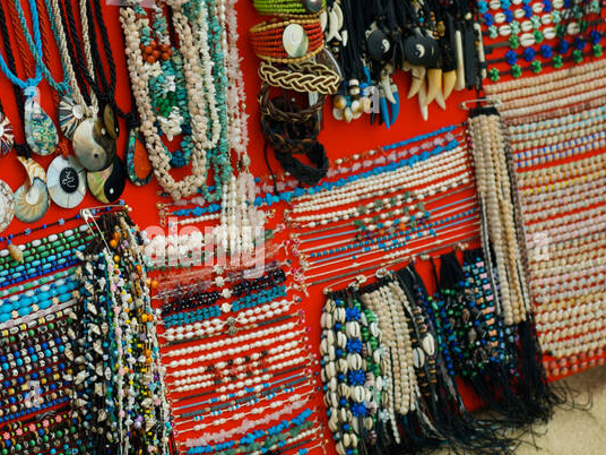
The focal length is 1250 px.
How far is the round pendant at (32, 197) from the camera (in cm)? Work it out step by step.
Edge pixels: (33, 177), (32, 223)
True span ≈ 8.3 cm
Apparent span = √((33 − 32)² + (223 − 177)²) = 46 px
Distance from the camera = focal length × true span ÷ apparent span = 1250 × 8.3 ÷ 46 = 225.5 cm
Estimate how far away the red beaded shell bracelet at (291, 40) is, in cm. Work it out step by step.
Edge pixels: (250, 41), (324, 35)
True span ≈ 14.0 cm
Apparent span = √((324 − 250)² + (41 − 35)²) = 74 px
Distance from the camera = focal length × true span ÷ apparent span = 1250 × 14.0 ÷ 74 = 236.5 cm
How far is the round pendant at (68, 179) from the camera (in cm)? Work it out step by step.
Edge pixels: (66, 156), (66, 208)
True span ≈ 9.5 cm
Apparent span = 208 − 156 = 52 px
Distance from the camera = focal length × true span ÷ apparent span = 1250 × 9.5 ÷ 52 = 228.4 cm
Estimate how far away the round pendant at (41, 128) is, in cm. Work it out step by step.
Edge pixels: (26, 96), (53, 153)
True span ≈ 11.3 cm
Apparent span = √((53 − 26)² + (153 − 96)²) = 63 px
Distance from the camera = focal length × true span ÷ apparent span = 1250 × 11.3 ÷ 63 = 224.2 cm
